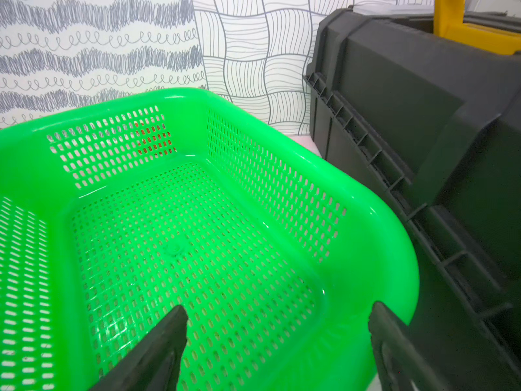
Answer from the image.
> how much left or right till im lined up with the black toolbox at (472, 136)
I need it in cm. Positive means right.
9.7
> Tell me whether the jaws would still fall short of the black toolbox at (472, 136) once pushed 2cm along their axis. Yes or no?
Yes.
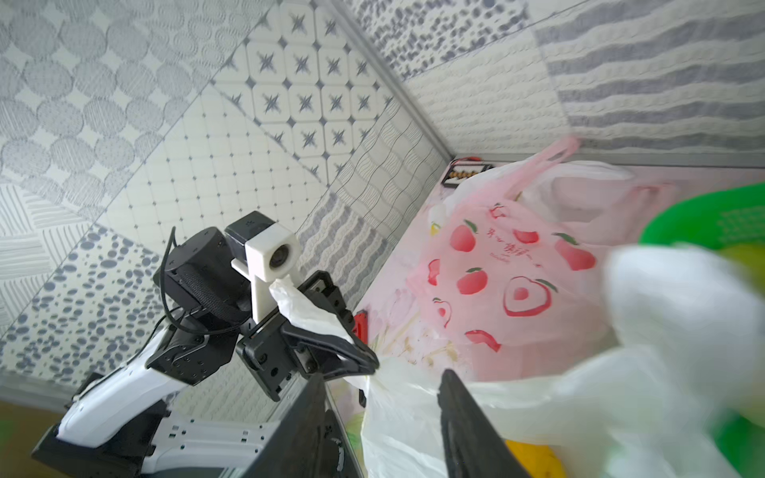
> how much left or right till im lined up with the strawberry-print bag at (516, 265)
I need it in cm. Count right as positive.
21.0
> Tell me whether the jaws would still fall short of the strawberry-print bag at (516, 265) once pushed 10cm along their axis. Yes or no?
Yes.
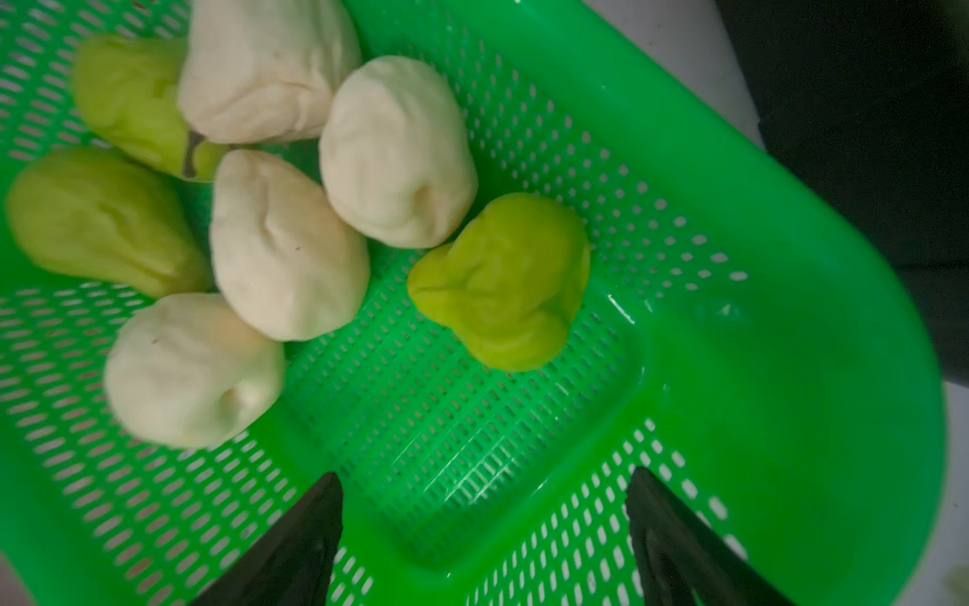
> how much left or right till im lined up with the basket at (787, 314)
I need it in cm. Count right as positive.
8.0
